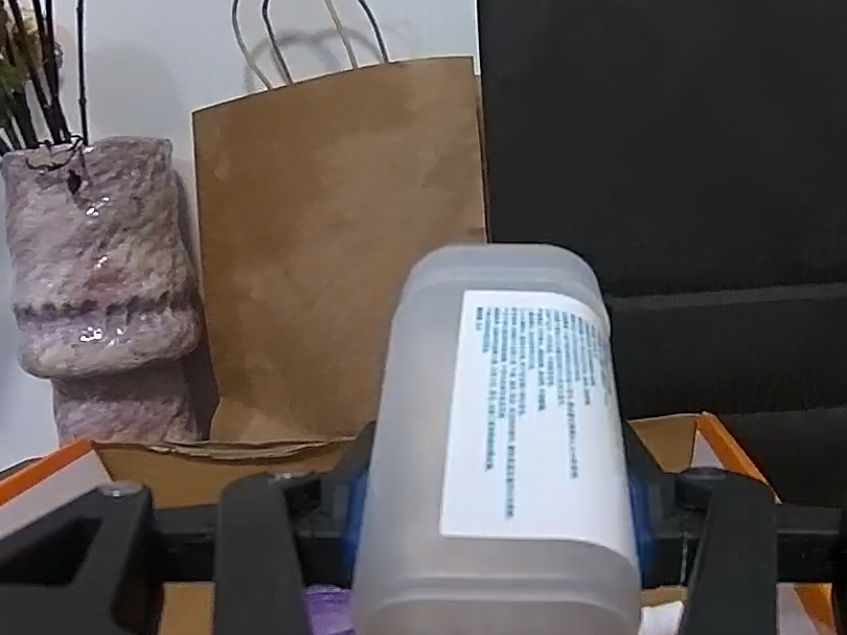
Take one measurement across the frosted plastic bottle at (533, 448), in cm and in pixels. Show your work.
Real span ≈ 3.4 cm
Edge pixels: (373, 448), (621, 448)
Apparent span = 621 - 373 = 248 px
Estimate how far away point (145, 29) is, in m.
0.544
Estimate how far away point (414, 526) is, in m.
0.090
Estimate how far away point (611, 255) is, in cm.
38.4
